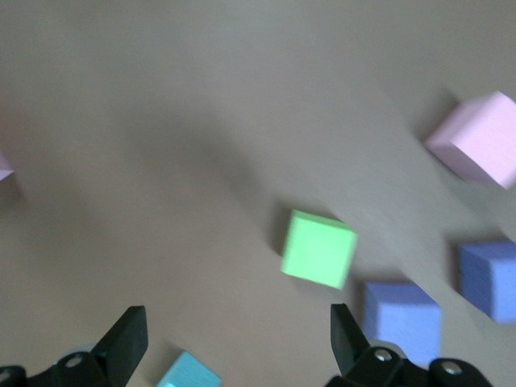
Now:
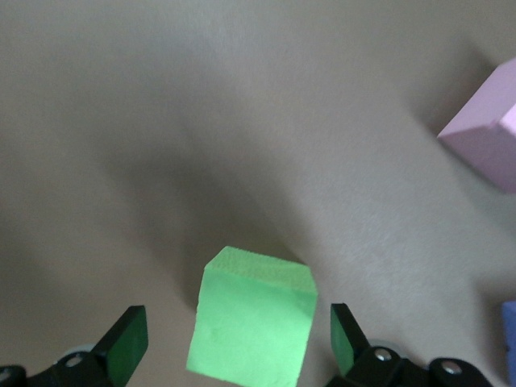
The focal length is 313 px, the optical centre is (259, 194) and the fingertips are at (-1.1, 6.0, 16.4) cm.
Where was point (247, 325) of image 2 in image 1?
[315, 249]
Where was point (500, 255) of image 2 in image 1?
[459, 218]
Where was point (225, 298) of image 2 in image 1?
[304, 234]
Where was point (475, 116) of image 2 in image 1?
[442, 135]
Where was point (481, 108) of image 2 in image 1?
[446, 130]
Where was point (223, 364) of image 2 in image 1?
[303, 269]
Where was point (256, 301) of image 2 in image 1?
[320, 236]
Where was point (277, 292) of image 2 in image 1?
[331, 232]
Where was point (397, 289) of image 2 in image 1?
[397, 236]
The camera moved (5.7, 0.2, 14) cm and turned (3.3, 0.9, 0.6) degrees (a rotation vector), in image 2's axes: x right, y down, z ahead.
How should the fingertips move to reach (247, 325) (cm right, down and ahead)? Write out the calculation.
Same point in image 1: (315, 249)
Lens distortion: small
With the camera's turn undone = (315, 249) rotated by (-3.3, -0.9, -0.6) degrees = (311, 267)
Shift in x = 311 - 247 = 64 px
Pixels from centre = 311 - 259 = 52 px
Depth = (focal length × move right - pixels from centre × move ahead) / shift = (313 × 5.7 - 52 × 14) / 64 = (1784.1 - 728) / 64 = 1056.1 / 64 = 16.5 cm
Right of the camera = (x - centre x) × depth / focal length = (247 - 259) × 16.5 / 313 = -0.6 cm
Down from the camera = (y - centre y) × depth / focal length = (325 - 194) × 16.5 / 313 = 6.9 cm
From the fingertips = (right, down, depth) - fingertips = (-0.6, 6.9, 16.5) - (-1.1, 6.0, 16.4) = (0.5, 0.9, 0.1) cm
Is that point where the fingertips would close? yes
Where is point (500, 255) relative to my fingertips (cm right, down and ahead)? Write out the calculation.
Same point in image 1: (459, 218)
Lens distortion: small
With the camera's turn undone = (459, 218) rotated by (-3.3, -0.9, -0.6) degrees = (454, 234)
Shift in x = 454 - 500 = -46 px
Pixels from centre = 454 - 259 = 195 px
Depth = (focal length × move right - pixels from centre × move ahead) / shift = (313 × 5.7 - 195 × 14) / (-46) = (1784.1 - 2730) / (-46) = -945.9 / (-46) = 20.6 cm
Right of the camera ≈ 16.0 cm
Down from the camera ≈ 4.1 cm
From the fingertips = (right, down, depth) - fingertips = (16.0, 4.1, 20.6) - (-1.1, 6.0, 16.4) = (17.1, -1.9, 4.2) cm
Is that point where the fingertips would close? no
